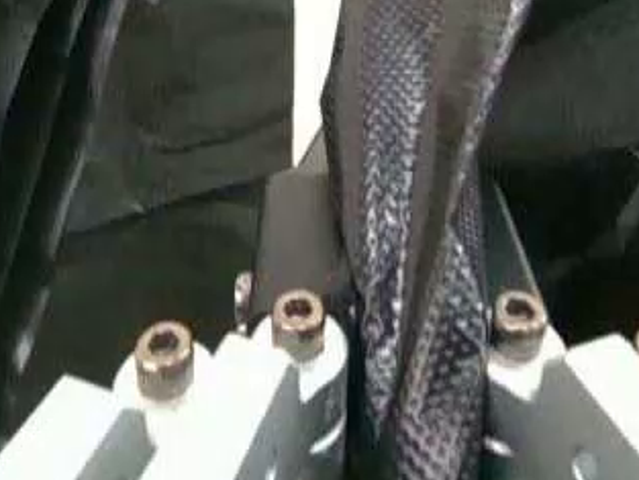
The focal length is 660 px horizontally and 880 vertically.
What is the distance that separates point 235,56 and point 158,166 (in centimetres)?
6.8

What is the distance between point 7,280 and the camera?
28.9cm

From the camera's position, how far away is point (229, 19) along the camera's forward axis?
1.260 feet

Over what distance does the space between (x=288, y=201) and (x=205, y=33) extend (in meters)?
0.286

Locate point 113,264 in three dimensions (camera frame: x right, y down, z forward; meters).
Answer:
(-0.117, 0.010, 0.379)

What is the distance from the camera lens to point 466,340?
0.090m

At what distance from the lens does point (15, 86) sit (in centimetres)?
26.6

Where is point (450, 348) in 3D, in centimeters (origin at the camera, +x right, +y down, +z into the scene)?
(1.7, 1.1, 9.0)

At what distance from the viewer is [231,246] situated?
42.4 centimetres

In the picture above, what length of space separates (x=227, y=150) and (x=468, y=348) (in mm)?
328

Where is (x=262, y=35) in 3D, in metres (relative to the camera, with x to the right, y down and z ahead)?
(-0.035, -0.094, 0.400)

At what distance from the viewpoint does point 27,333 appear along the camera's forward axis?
29.9cm

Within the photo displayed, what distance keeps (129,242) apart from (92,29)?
4.87 inches

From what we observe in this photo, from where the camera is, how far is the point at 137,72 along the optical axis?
1.173 feet

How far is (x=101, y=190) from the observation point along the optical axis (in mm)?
362

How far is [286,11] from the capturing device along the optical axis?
0.406 m
